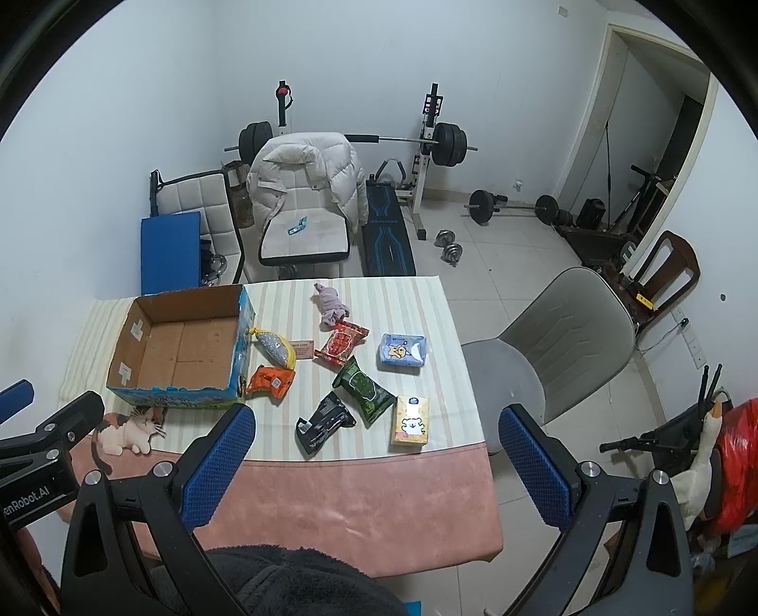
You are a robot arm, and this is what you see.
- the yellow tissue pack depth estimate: 21 in
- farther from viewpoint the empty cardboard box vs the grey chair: The grey chair
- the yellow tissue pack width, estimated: 3 in
